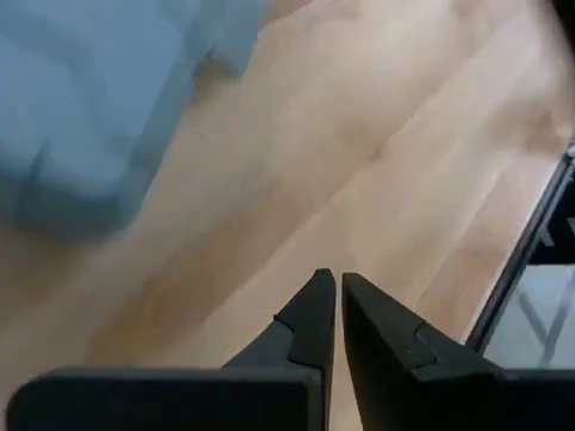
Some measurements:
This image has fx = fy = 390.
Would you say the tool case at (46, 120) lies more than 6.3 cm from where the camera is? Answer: yes
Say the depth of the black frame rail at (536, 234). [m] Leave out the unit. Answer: 0.335
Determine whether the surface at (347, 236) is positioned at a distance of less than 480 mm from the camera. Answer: yes
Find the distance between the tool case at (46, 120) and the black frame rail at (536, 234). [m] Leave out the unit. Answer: 0.367
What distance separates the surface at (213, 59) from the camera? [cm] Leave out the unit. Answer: 18.6
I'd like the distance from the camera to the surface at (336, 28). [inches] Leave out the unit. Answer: 9.3
